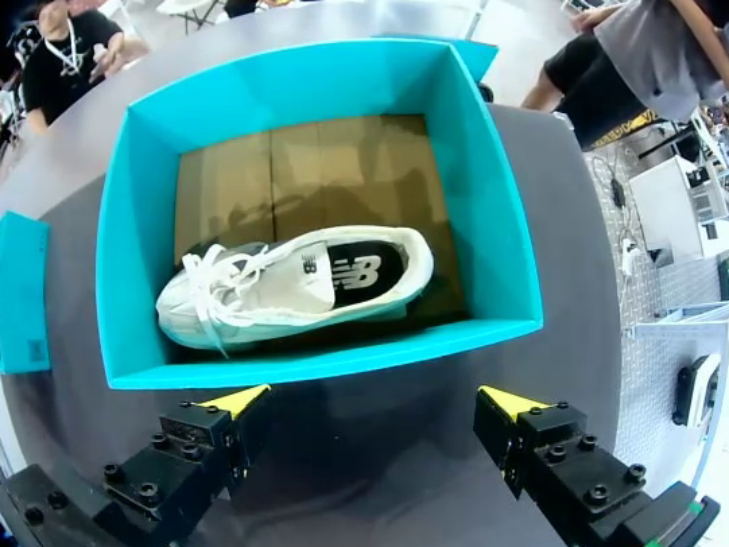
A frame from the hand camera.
Depth to the point at (252, 93), please. Answer in cm. Leave out the unit.
25.9
How much farther from the camera is the point at (228, 165) than the point at (209, 291) (cm)? Leave out the unit.
10.5
Estimate how far from the lens the point at (596, 379) is. Answer in cm. Leave out the unit.
32.2
Is the point at (278, 252) nearer than 10 cm to the camera or not? Answer yes or no.
No.
The point at (252, 93) from the point at (596, 379), distance (cm)? Leave out the unit.
63.0
How far does the point at (387, 283) lie from the point of view of this shot (cm)? Leave out the unit.
27.3
So how far away from us is the point at (221, 101) in this picture (cm)? Leave out the unit.
25.5
